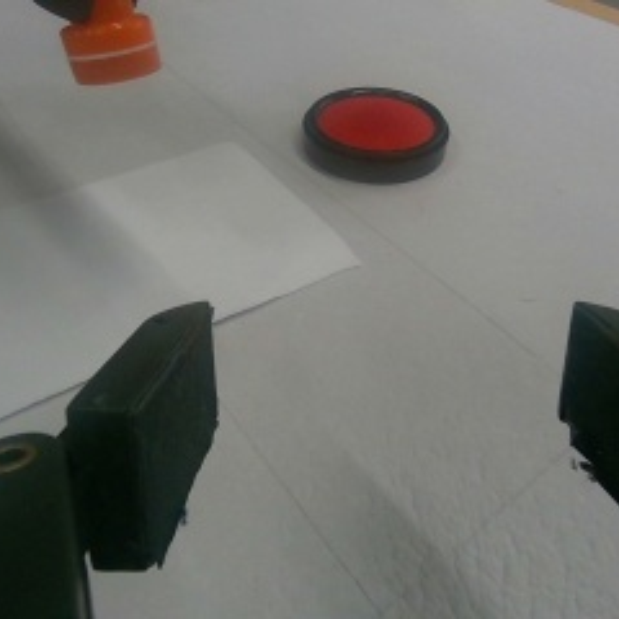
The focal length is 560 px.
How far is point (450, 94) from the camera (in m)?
0.313
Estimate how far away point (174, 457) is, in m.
0.075
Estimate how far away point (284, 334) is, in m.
0.188
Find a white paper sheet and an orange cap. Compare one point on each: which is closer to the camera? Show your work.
White paper sheet: pixel (34, 282), depth ≈ 20.0 cm
Orange cap: pixel (109, 45), depth ≈ 15.2 cm
Comparison: 15.2 < 20.0
Answer: orange cap
